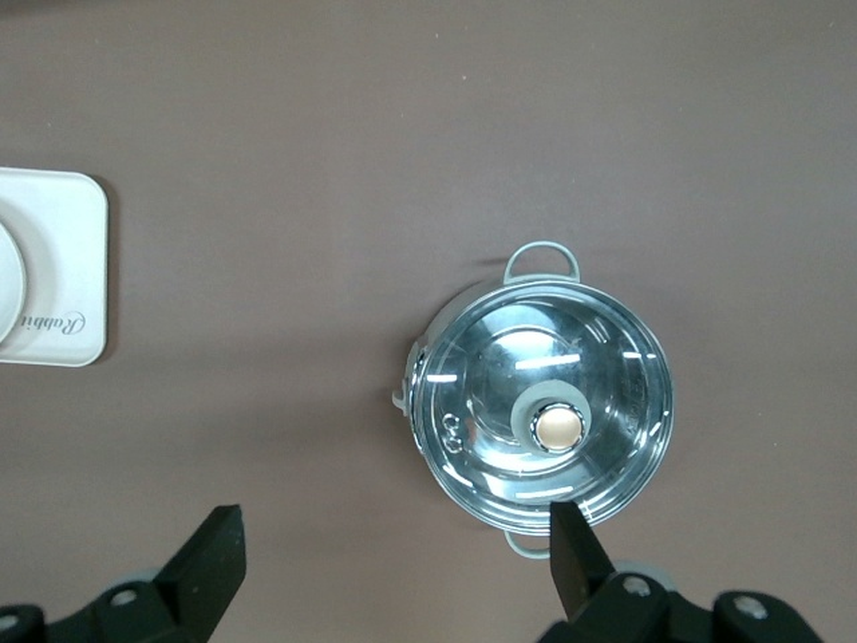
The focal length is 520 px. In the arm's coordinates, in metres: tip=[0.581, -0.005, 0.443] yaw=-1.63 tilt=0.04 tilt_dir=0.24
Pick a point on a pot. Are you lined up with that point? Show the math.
Pot: pixel (542, 402)
Going straight down, the gripper lands at: (421, 362)
Gap right in the image: about 0.103 m
Gap up in the image: about -0.027 m
Image right, in the arm's axes = (cos(yaw), sin(yaw)) = (cos(-1.63), sin(-1.63)) = (-0.059, -0.998)
Image up, in the arm's axes = (-sin(yaw), cos(yaw)) = (0.998, -0.059)
Move = gap right * image right + gap up * image up = 0.103 * (-0.059, -0.998) + (-0.027) * (0.998, -0.059) = (-0.033, -0.101) m
New position = tip + move = (0.581, -0.005) + (-0.033, -0.101) = (0.548, -0.106) m
Length of the move = sqrt((-0.033)^2 + (-0.101)^2) = 0.106 m
Lined up (within 0.02 m)? 0.106 >= 0.02, so no
